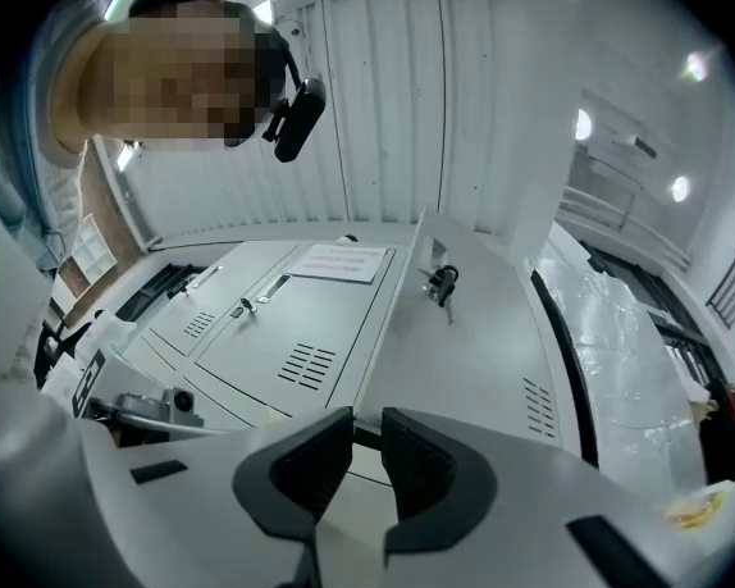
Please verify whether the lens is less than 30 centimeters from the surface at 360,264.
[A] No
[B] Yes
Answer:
[A]
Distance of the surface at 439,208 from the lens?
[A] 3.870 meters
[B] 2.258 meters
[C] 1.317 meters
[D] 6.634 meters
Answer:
[C]
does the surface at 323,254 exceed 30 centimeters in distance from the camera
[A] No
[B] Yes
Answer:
[B]
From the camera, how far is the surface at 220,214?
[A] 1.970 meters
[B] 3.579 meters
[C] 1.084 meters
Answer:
[A]
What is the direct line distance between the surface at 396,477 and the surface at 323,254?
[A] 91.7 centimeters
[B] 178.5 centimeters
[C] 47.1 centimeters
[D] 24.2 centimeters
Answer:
[C]
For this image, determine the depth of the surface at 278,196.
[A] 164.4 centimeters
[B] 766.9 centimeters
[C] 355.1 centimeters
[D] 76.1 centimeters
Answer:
[A]
